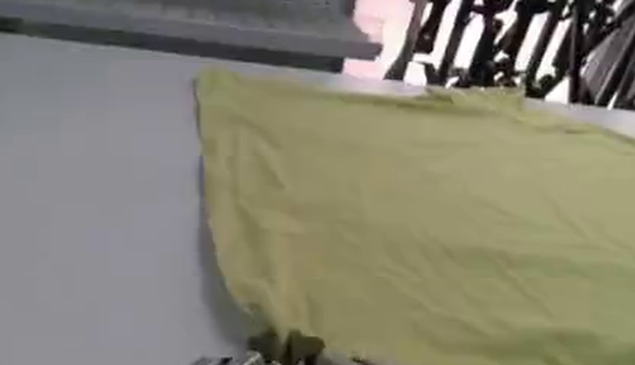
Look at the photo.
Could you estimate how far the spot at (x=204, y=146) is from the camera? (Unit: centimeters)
38.9 centimetres
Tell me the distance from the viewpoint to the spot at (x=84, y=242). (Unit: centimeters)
26.1 centimetres
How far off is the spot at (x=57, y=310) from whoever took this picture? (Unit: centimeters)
21.5 centimetres
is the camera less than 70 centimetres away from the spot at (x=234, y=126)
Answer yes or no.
yes
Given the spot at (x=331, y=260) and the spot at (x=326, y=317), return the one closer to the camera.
the spot at (x=326, y=317)
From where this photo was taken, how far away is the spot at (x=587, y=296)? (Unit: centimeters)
32.2 centimetres
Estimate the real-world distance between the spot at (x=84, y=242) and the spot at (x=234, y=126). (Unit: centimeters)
20.4 centimetres
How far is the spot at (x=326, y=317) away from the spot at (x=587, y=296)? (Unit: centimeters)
17.6 centimetres
